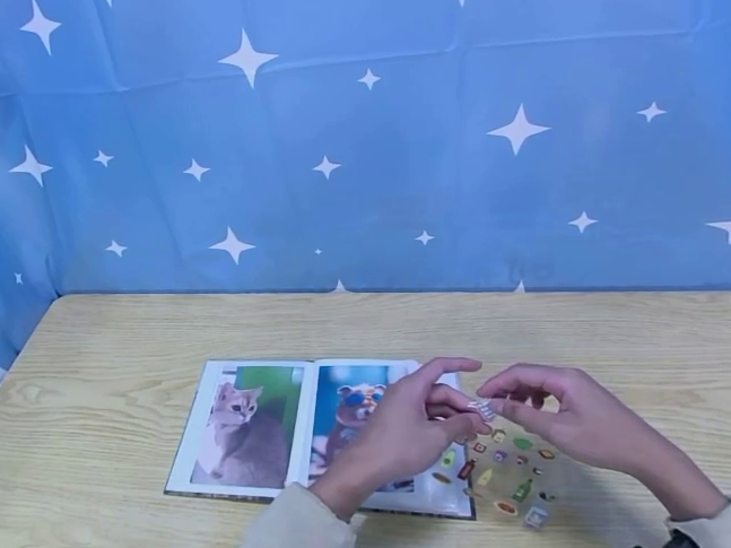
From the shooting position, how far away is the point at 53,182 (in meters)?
0.642

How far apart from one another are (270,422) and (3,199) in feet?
1.508

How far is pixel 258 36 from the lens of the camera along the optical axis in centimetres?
50.9

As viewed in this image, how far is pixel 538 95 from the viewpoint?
0.563 m

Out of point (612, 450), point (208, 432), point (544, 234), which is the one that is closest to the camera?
point (612, 450)

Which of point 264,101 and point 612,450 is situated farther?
point 264,101

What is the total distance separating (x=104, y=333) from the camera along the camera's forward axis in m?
0.712

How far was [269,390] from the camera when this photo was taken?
0.631 meters

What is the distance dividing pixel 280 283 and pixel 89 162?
0.306 metres

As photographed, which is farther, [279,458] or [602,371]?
[602,371]

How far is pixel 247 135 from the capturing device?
59.1 cm

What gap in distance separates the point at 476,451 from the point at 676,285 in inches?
15.68

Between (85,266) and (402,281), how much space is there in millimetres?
452

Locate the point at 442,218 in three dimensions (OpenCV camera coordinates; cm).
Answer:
(9.3, -7.7, 67.0)

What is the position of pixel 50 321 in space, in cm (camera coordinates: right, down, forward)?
(-44.7, 7.7, 72.5)

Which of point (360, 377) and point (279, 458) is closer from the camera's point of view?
point (279, 458)

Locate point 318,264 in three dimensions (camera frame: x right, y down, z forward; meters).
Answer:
(-0.065, -0.015, 0.719)

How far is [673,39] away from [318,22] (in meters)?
0.334

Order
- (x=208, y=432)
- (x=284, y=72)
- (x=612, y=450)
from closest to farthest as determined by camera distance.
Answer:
(x=612, y=450)
(x=284, y=72)
(x=208, y=432)

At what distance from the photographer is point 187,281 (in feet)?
2.427

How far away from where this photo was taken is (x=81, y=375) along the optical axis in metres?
0.656

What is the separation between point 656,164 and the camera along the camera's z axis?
0.613m

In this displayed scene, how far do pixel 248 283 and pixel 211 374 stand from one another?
15.5 centimetres
